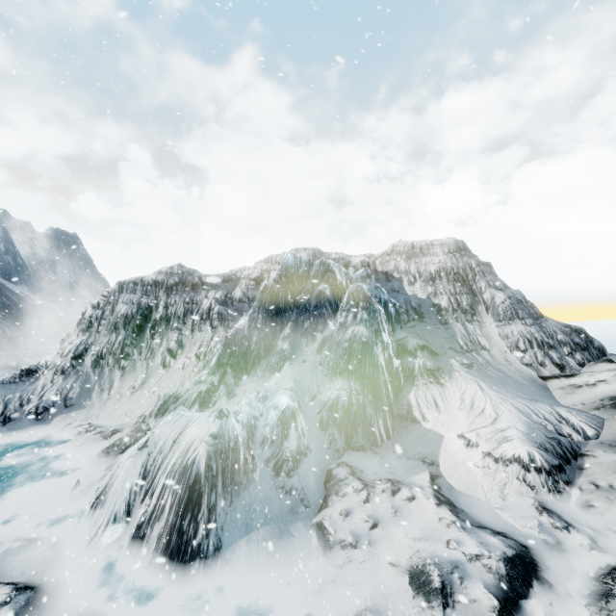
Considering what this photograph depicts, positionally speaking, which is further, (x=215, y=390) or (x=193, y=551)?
(x=215, y=390)

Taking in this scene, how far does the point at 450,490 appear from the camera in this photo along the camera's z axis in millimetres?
5465

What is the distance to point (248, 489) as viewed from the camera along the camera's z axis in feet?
17.1

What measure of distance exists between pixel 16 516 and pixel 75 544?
5.59 feet

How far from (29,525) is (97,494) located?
1.16 meters

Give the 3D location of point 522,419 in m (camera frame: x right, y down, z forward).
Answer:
(4.67, 2.43, 6.72)

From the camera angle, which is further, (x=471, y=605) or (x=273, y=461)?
(x=273, y=461)

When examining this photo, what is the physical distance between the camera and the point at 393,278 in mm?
13320

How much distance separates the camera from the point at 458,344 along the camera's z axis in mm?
9977

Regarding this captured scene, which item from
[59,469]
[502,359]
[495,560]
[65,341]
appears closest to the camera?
[495,560]

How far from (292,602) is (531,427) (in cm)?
559

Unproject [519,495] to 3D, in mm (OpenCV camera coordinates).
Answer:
(3628, 3215, 5289)

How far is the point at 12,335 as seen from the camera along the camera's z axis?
25.2 m

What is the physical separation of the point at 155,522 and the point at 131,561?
0.55 m

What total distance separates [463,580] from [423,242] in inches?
473

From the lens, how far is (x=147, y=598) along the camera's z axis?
412 centimetres

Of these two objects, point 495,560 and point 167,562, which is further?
point 167,562

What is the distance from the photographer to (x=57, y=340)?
29109 millimetres

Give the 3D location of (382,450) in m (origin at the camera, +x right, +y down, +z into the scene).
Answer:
(1.65, 3.15, 6.79)

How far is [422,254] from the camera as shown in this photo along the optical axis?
13.2 meters

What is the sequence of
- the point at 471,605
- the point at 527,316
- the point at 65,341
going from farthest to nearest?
1. the point at 65,341
2. the point at 527,316
3. the point at 471,605

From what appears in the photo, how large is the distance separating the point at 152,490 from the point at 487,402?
7.33 m

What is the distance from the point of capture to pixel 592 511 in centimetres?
489
